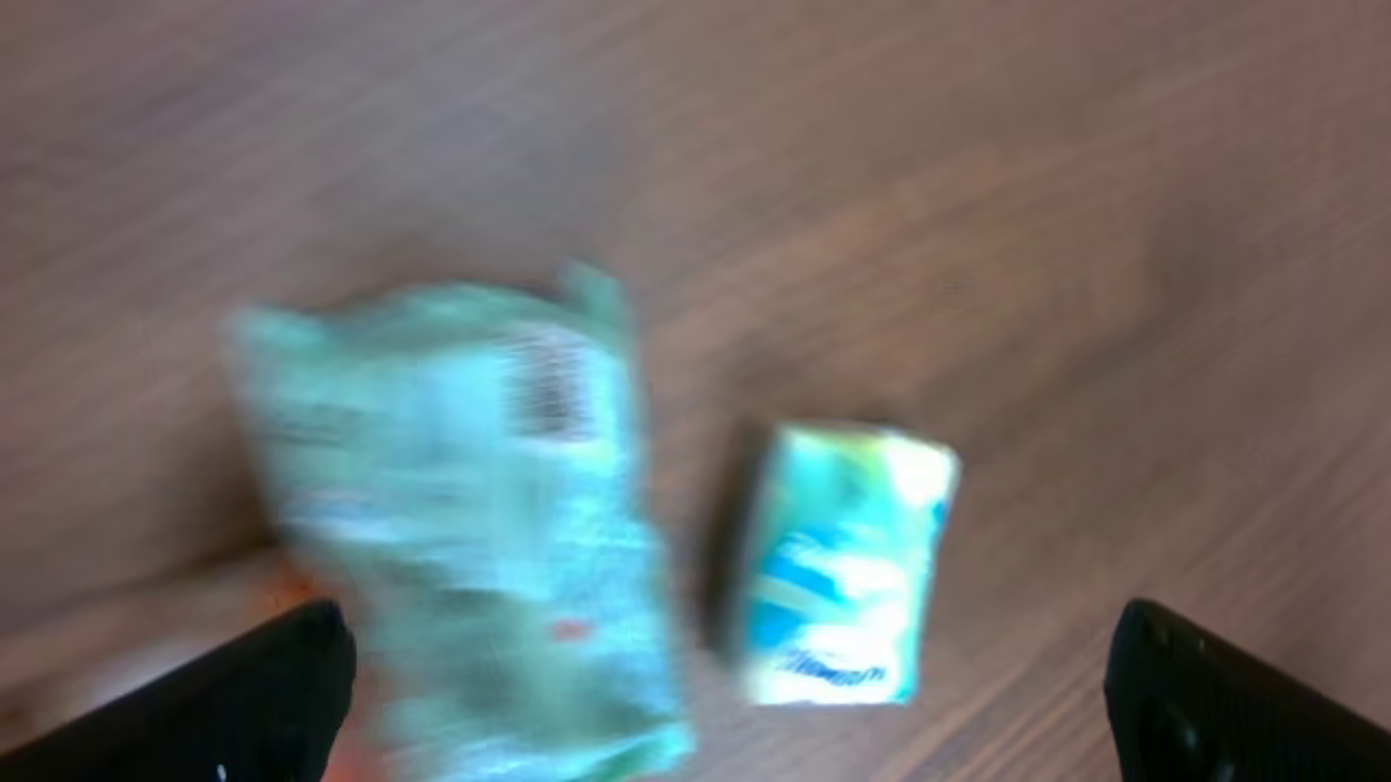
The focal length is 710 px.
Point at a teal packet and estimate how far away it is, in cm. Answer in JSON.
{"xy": [857, 487], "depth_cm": 17.9}
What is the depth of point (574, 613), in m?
0.168
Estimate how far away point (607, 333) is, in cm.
17.2
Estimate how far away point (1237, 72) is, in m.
0.235
